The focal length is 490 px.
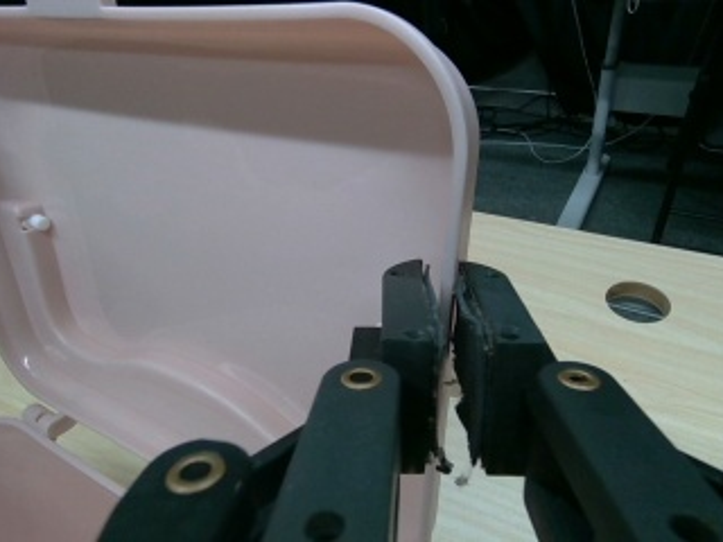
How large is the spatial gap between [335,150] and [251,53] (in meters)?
0.04

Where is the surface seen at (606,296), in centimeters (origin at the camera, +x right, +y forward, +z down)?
(21.0, 40.5, 2.2)

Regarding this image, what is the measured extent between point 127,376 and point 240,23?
0.17 meters

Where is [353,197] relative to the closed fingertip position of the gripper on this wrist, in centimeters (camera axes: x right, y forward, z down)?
(-1.9, 2.4, -2.6)

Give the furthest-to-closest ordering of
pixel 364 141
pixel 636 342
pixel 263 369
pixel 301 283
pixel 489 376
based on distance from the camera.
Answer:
pixel 636 342 > pixel 263 369 > pixel 301 283 > pixel 364 141 > pixel 489 376

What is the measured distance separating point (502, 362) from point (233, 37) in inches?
4.16

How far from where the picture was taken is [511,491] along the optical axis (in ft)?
0.95

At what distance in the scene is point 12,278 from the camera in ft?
0.73

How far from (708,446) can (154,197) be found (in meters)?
0.34

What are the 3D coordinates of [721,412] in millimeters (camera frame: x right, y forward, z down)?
(238, 305, 93)

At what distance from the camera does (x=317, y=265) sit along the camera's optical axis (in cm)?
15.7

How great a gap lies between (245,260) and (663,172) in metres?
1.87

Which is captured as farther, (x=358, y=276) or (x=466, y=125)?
(x=358, y=276)

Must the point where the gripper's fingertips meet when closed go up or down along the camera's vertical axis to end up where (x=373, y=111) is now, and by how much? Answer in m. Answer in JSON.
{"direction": "up", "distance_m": 0.045}

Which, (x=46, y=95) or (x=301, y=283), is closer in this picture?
(x=301, y=283)

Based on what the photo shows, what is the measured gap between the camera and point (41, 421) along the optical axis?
9.02 inches

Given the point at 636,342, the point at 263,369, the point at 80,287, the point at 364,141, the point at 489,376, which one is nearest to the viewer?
the point at 489,376

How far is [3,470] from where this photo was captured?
0.785 feet

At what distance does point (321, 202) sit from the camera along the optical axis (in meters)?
0.15

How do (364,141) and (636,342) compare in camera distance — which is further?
(636,342)

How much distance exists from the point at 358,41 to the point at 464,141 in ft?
0.11

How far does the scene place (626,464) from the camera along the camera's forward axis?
0.05 meters

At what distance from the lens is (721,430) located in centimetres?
29.7

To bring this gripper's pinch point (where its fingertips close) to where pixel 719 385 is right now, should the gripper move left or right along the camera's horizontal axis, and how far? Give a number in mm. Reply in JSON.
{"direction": "right", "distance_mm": 230}

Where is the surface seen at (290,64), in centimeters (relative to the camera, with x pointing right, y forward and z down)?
(-1.9, 13.2, -5.5)

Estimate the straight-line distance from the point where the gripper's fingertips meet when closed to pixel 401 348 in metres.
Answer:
0.04

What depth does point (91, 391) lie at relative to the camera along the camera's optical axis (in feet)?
0.74
